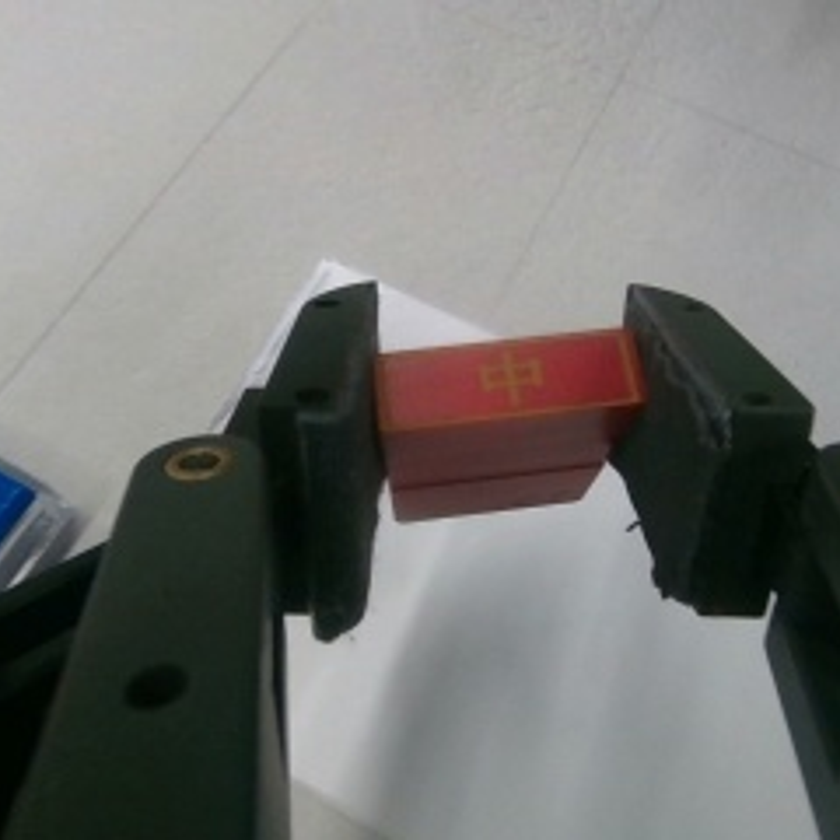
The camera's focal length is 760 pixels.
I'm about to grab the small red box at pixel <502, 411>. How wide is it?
Somewhere near 3.4 centimetres.
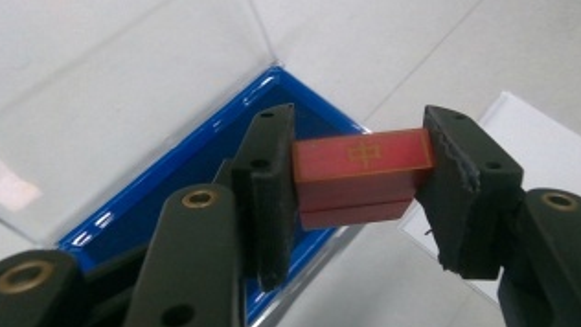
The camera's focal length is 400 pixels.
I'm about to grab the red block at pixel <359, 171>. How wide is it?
Somewhere near 3.4 centimetres.
